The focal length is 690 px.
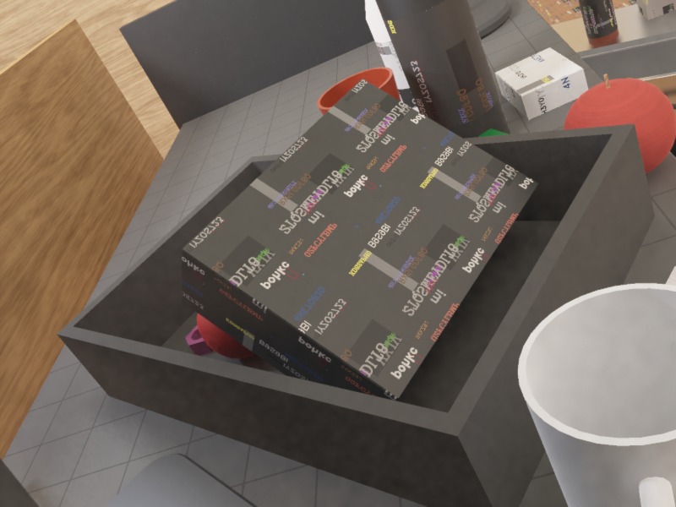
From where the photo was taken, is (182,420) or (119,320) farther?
(119,320)

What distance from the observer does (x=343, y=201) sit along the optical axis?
443 millimetres

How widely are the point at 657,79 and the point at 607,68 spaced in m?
0.25

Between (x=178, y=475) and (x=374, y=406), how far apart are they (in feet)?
0.62

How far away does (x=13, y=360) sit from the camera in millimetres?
741

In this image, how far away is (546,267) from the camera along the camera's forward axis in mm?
367

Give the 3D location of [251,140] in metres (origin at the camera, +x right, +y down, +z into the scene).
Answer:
(-0.124, -0.162, 0.984)

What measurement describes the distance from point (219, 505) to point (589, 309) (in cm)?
25.9

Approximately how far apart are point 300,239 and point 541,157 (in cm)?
19.2

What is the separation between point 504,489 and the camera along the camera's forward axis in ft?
1.10

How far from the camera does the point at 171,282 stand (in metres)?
0.62

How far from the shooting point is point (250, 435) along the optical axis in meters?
0.45

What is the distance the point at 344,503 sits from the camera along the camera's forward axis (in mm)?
394

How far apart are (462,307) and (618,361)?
191mm

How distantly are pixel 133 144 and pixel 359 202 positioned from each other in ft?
2.75

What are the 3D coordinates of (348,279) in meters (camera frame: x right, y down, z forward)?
(0.006, 0.015, 0.410)

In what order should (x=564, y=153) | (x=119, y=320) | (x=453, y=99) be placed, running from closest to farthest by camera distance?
(x=564, y=153)
(x=119, y=320)
(x=453, y=99)

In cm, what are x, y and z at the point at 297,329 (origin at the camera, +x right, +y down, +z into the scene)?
(-2.3, 4.2, 38.5)

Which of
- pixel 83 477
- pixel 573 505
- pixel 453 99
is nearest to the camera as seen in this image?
pixel 573 505

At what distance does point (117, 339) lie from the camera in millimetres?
506

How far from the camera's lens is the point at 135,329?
0.60 metres

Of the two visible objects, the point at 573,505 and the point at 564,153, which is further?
the point at 564,153
